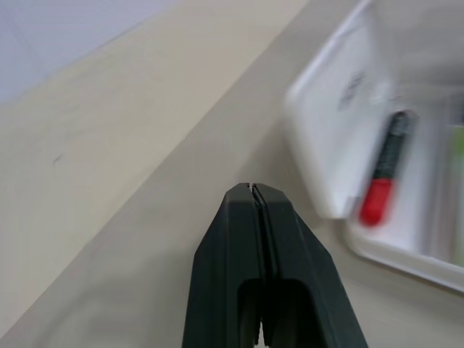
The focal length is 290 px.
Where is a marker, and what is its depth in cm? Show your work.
Pixel: (374, 206)
Endpoints: (376, 165), (395, 171)
Span in pixels = √((395 − 376)² + (171 − 165)²) = 20 px
True span ≈ 1.2 cm
Distance = focal length × true span / span in pixels = 290 × 1.2 / 20 = 17.4 cm
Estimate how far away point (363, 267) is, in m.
0.157
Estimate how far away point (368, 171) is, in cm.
18.6
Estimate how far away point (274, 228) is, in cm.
6.7
